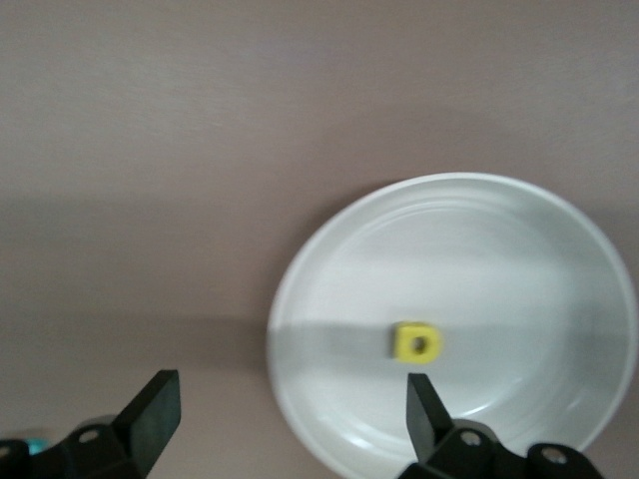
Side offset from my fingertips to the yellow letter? Something like 0.07m right.
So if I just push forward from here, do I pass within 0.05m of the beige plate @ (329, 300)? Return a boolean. True
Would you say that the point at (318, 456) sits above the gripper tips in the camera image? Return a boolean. False.
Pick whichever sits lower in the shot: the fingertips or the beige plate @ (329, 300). The fingertips are lower in the shot.
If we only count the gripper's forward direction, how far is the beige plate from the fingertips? Still 0.07m.
